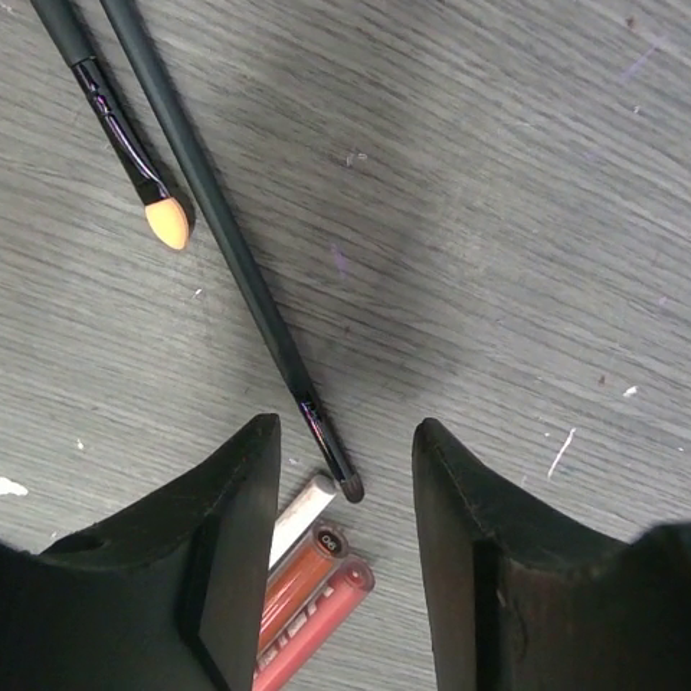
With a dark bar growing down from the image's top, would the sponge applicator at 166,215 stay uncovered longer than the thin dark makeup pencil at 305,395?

no

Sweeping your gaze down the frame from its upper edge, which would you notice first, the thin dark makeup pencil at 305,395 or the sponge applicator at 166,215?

the sponge applicator

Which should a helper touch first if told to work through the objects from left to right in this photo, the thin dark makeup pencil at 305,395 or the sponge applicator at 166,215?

the sponge applicator

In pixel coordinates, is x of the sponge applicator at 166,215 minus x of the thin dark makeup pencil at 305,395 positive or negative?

negative

